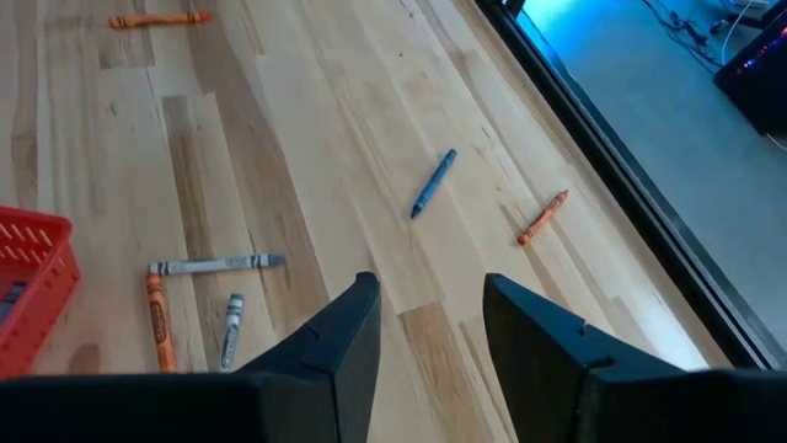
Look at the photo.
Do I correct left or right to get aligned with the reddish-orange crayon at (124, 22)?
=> Left.
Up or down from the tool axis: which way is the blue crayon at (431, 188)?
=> Down.
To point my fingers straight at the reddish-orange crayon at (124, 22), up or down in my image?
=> Up.
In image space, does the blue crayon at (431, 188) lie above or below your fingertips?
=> Above.
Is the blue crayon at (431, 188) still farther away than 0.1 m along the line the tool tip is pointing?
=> Yep.
